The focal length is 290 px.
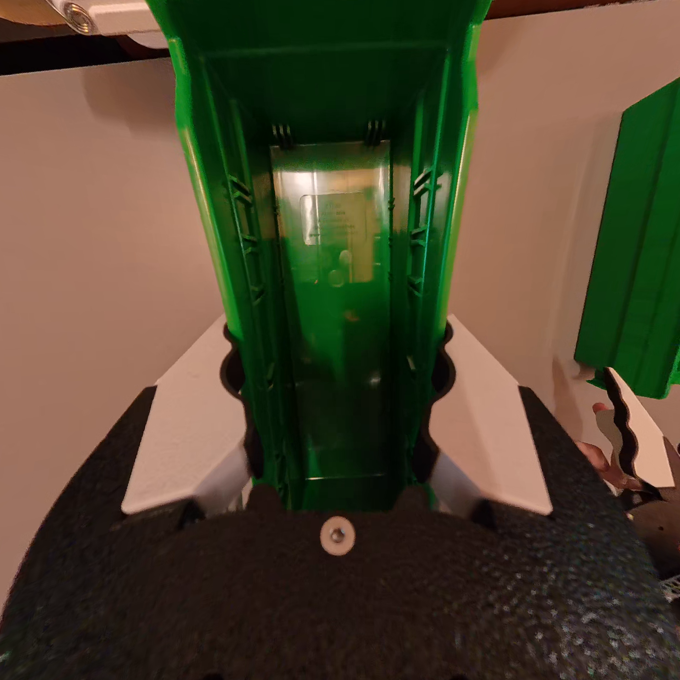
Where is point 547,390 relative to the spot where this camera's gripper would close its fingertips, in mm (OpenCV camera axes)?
(265, 79, 211)

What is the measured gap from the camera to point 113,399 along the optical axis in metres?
0.308

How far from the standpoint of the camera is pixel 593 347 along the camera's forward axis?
32.7 centimetres

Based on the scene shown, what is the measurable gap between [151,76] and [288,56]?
22.3 centimetres

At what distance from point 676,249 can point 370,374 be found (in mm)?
289

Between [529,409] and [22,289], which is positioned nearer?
[529,409]

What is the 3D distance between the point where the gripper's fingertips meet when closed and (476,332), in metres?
0.241

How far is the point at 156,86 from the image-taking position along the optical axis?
244 mm

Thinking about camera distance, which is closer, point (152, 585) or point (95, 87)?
point (152, 585)

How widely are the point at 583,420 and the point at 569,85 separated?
1.257 feet

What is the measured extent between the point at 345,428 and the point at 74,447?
1.057 ft

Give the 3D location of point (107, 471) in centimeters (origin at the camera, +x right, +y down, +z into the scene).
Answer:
(-5.2, 2.9, 6.4)

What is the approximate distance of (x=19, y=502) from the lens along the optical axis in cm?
32.6

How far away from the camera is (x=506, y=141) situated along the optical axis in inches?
11.18

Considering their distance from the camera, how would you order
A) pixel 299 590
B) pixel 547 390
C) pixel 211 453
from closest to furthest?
pixel 299 590
pixel 211 453
pixel 547 390

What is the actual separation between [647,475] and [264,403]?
31.9cm

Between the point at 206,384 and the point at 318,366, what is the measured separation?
0.114 m

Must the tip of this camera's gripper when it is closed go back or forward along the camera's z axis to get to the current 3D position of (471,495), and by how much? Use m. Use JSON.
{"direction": "back", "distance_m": 0.091}

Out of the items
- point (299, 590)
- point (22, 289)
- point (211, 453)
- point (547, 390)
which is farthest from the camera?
point (547, 390)

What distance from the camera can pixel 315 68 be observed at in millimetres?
116

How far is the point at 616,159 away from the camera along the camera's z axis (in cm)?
29.5

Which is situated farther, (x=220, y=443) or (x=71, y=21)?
(x=71, y=21)

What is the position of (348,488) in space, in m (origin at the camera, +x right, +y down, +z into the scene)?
(0.006, 0.111, 0.214)

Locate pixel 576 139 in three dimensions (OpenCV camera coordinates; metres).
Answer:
(0.240, -0.204, 0.290)

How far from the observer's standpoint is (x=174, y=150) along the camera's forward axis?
0.257m

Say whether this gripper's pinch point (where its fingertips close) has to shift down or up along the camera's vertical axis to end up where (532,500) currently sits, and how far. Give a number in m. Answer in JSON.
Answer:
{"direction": "down", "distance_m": 0.048}

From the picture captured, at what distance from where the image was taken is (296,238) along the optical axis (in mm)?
175
